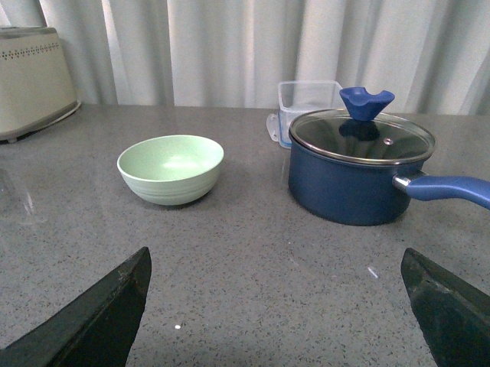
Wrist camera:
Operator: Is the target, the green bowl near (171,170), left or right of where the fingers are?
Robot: My answer: left.
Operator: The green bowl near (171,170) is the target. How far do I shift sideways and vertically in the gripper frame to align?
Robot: The gripper should go 0.119 m to the left and 0.135 m down.
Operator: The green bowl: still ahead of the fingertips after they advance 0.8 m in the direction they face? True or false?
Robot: False
